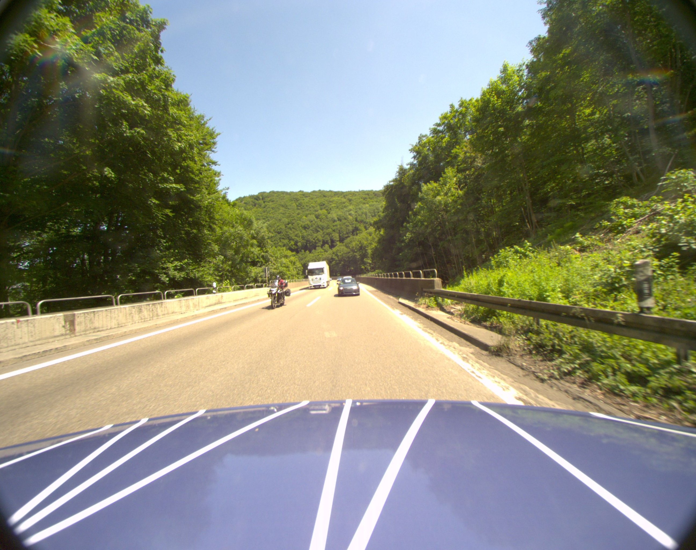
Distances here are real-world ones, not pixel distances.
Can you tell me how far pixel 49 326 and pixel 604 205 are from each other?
88.9ft

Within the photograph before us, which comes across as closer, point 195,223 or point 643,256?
point 643,256

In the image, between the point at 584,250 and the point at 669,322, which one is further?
the point at 584,250

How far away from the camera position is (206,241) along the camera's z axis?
22529 mm

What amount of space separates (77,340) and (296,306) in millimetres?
8951

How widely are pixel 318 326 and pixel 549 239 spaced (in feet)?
55.6

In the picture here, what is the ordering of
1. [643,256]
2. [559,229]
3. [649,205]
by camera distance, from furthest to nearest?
[559,229], [649,205], [643,256]

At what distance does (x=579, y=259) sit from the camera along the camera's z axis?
984cm

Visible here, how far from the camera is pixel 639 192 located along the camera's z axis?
1365cm

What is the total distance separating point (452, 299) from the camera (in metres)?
8.23

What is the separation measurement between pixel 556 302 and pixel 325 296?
1569cm

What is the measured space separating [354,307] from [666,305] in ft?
30.8

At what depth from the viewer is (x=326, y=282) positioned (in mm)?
35446

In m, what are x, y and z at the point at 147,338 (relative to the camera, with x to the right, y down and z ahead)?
(-6.42, 1.92, 7.76)

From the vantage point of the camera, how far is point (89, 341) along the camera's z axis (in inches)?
274

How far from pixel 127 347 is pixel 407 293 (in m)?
12.1

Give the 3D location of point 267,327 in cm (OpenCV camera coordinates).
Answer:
(-288, 174, 858)

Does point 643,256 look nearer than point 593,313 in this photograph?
No

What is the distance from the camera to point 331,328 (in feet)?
25.5

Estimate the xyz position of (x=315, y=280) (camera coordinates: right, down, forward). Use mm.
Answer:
(-4916, 435, 35241)

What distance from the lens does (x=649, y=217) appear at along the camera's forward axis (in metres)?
9.62

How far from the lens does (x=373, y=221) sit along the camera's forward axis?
70.8 meters

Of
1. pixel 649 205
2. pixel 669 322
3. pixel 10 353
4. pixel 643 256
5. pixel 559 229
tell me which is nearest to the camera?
pixel 669 322
